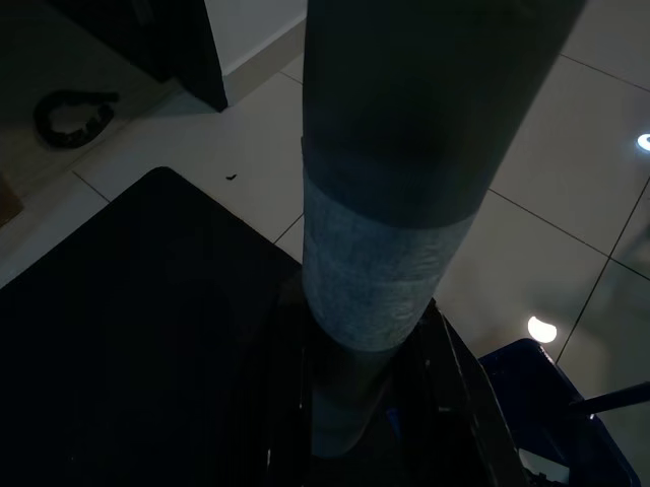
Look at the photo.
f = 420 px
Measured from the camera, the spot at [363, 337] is 65 mm away.
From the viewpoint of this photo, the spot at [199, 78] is 832 mm away.
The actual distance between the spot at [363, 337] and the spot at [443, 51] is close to 43 mm.
